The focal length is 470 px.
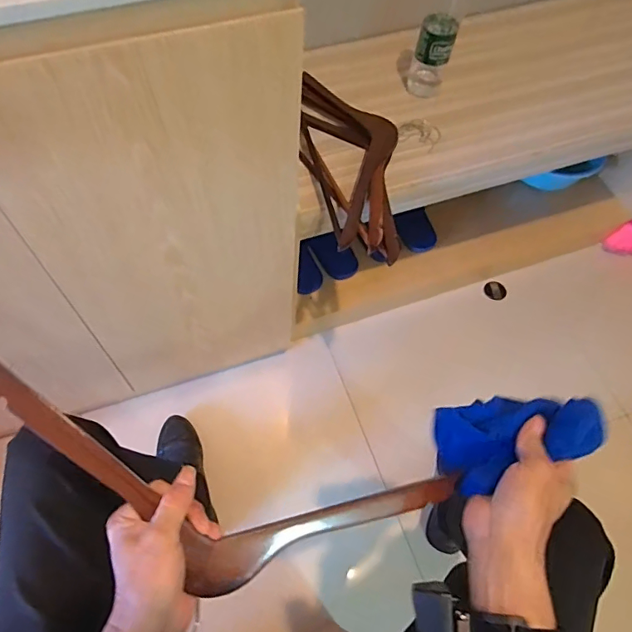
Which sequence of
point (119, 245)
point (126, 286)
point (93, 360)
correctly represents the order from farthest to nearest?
point (93, 360) → point (126, 286) → point (119, 245)

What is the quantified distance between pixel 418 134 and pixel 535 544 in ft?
2.385

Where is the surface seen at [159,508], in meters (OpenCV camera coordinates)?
(-0.126, 0.155, 0.365)

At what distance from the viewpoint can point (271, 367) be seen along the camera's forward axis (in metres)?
1.111

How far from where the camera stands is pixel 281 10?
476mm

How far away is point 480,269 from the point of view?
130.4cm

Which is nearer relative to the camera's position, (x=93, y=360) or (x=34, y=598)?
(x=34, y=598)

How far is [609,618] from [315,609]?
98.3cm

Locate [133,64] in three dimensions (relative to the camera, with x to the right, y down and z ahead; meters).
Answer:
(-0.175, -0.239, 0.455)

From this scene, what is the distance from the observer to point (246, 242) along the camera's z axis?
0.734 meters

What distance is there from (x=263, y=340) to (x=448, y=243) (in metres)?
0.551

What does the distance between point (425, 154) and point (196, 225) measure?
1.491 feet

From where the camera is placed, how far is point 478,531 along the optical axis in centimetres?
39.1

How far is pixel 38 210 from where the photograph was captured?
53.9 centimetres

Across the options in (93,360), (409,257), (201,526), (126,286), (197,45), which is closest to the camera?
(201,526)

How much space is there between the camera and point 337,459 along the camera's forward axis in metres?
1.016

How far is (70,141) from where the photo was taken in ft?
1.616

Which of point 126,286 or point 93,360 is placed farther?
point 93,360

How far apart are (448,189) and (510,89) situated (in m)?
0.244

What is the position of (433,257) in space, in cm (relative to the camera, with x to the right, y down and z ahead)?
(29.5, -14.6, 124.1)

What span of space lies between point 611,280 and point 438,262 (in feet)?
1.842

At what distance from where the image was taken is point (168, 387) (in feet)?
3.471

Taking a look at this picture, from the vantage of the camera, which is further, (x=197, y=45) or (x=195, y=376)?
(x=195, y=376)
